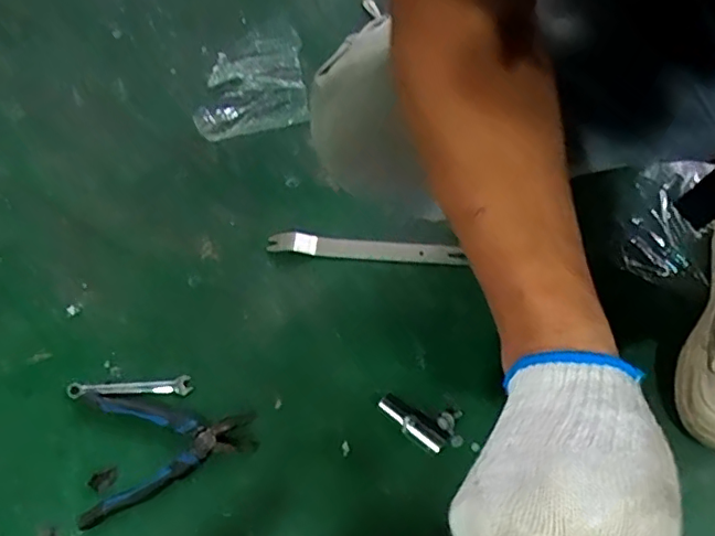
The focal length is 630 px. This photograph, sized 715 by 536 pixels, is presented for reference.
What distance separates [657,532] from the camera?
0.727 feet

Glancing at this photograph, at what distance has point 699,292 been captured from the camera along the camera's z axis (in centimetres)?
69.6

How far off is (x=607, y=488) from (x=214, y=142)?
2.096ft

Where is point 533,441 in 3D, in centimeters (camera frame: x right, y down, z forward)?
(6.8, 6.8, 24.4)

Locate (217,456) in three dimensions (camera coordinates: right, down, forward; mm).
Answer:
(-149, 201, 669)

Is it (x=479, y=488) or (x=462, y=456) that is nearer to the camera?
(x=479, y=488)

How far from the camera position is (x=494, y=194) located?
0.30 metres

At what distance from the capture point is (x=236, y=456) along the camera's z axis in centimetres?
67.1

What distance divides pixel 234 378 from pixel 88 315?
0.637 feet

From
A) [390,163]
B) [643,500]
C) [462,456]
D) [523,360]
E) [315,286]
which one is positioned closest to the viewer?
[643,500]

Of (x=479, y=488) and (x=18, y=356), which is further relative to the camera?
(x=18, y=356)

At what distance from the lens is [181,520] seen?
0.65 m

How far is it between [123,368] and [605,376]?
0.58 metres

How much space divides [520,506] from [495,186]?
14.3cm

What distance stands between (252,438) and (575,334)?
484mm

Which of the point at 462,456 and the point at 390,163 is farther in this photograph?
the point at 462,456

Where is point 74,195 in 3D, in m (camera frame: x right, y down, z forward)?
(-0.382, -0.098, 0.846)

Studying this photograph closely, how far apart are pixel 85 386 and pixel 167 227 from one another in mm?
217

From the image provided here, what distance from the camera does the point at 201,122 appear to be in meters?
0.76

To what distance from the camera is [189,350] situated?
27.48 inches

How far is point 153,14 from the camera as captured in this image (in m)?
0.78

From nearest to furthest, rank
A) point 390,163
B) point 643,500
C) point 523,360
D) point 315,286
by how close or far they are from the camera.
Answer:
1. point 643,500
2. point 523,360
3. point 390,163
4. point 315,286

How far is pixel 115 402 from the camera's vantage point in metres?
0.68
